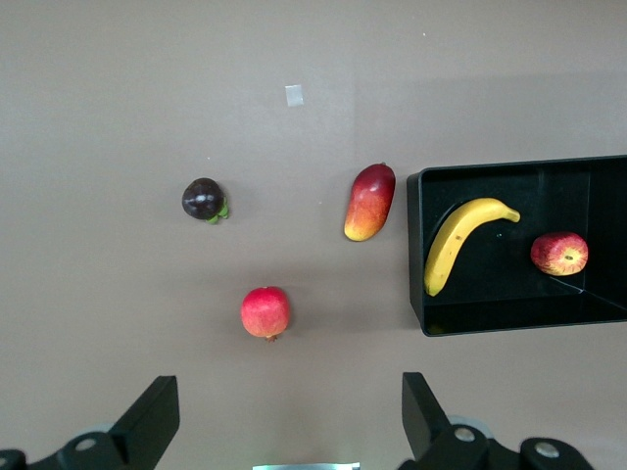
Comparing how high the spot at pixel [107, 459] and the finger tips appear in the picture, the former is lower.
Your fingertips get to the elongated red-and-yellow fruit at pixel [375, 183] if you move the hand 3.8 inches right, 4.3 inches up and 15.8 inches forward.
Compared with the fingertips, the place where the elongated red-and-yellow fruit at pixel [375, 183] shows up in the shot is higher.
